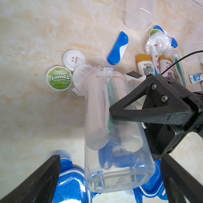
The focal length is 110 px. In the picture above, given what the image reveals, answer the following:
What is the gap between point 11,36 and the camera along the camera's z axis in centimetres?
21.5

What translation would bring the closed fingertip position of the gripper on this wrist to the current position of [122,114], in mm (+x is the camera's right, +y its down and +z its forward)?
(16, -34, 26)

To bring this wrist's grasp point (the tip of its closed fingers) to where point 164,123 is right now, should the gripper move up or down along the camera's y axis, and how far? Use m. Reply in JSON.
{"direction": "up", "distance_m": 0.025}

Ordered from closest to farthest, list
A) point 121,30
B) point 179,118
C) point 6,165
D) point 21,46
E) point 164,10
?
point 179,118
point 6,165
point 21,46
point 121,30
point 164,10

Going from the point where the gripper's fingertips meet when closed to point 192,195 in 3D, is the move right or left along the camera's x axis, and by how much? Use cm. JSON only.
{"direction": "right", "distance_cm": 4.2}

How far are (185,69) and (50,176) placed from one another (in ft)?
1.468

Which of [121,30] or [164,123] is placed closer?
[164,123]

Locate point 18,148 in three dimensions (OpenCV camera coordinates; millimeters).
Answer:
(-129, 69, 190)

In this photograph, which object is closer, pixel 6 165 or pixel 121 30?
pixel 6 165

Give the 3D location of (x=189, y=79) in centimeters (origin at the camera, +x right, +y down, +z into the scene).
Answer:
(29.5, -6.7, 35.4)

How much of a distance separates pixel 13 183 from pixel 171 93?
0.814ft

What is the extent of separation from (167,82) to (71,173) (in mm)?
201

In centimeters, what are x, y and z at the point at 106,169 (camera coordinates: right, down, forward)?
(0.5, 5.6, 10.2)

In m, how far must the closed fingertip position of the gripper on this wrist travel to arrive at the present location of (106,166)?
0.010

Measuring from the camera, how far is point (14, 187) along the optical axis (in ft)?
0.594

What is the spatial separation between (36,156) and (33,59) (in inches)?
6.32

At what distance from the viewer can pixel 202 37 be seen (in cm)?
35.6

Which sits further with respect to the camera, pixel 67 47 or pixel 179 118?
pixel 67 47

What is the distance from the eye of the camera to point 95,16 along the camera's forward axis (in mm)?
282

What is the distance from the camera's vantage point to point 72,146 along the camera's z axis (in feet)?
0.700

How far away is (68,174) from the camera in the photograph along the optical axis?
199 mm

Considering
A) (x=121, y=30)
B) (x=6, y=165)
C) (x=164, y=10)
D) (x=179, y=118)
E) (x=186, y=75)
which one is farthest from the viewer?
(x=164, y=10)

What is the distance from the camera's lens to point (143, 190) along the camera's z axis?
0.229 meters

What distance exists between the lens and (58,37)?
0.242 meters

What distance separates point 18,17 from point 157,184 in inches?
16.80

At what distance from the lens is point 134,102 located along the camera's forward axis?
0.163 metres

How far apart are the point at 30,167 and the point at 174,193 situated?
20.0 centimetres
